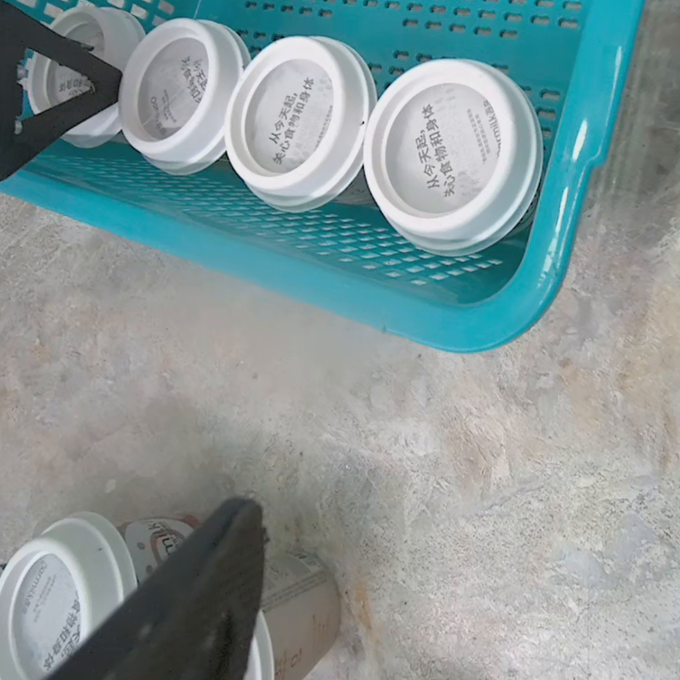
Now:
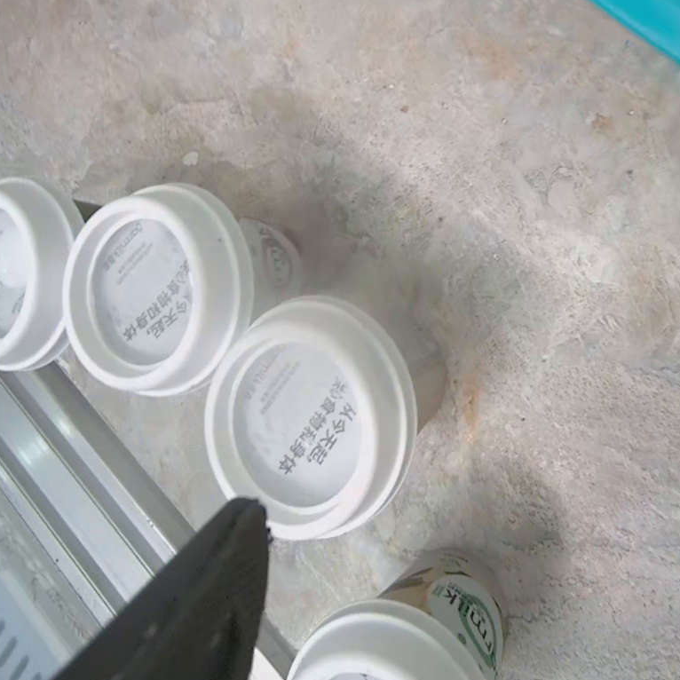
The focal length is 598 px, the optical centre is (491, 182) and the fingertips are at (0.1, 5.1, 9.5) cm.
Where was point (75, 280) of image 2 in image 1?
out of view
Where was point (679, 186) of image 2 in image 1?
[454, 352]
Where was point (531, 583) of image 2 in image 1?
out of view
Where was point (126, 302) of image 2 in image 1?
[43, 635]
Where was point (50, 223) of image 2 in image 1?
out of view
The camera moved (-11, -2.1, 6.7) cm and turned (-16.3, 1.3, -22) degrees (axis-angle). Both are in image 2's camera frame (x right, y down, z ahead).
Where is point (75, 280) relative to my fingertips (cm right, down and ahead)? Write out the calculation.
Match in image 1: out of view, so can't triangulate
Depth by eye ~ 21.9 cm
Right of the camera ~ -15.2 cm
Down from the camera ~ 3.3 cm
Offset = (right, down, depth) - fingertips = (-15.2, 3.3, 21.9) - (0.1, 5.1, 9.5) = (-15.3, -1.8, 12.4) cm
Between the fingers? no
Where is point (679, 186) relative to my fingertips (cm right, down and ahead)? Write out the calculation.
Match in image 1: (454, 352)
Lens distortion: small
With the camera's turn undone = (454, 352) rotated by (16.3, -1.3, 22) degrees = (415, 154)
Shift in x = 415 - 679 = -264 px
Pixels from centre = 415 - 491 = -76 px
Depth = (focal length * move right - pixels from centre * move ahead) / shift = (598 * (-11) - (-76) * 6.7) / (-264) = (-6578 - (-509.2)) / (-264) = -6068.8 / (-264) = 23.0 cm
Right of the camera = (x - centre x) * depth / focal length = (679 - 491) * 23.0 / 598 = 7.2 cm
Down from the camera = (y - centre y) * depth / focal length = (186 - 182) * 23.0 / 598 = 0.2 cm
Offset = (right, down, depth) - fingertips = (7.2, 0.2, 23.0) - (0.1, 5.1, 9.5) = (7.1, -4.9, 13.5) cm
Between the fingers? no
